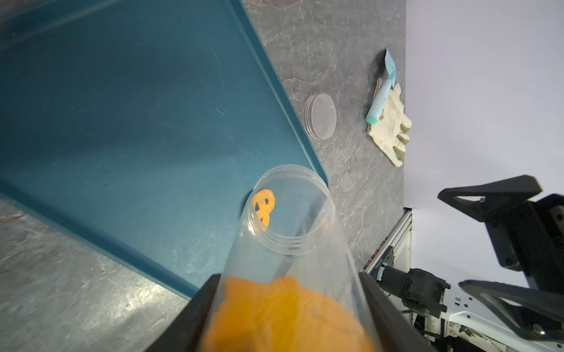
to reach the blue tray seen at 149,120 the gripper should move how much each direction in its frame
Use a full sentence.
Relative to the gripper's fingertips, the blue tray seen at 149,120 is positioned 10.6 centimeters left, 5.3 centimeters up and 9.5 centimeters forward.
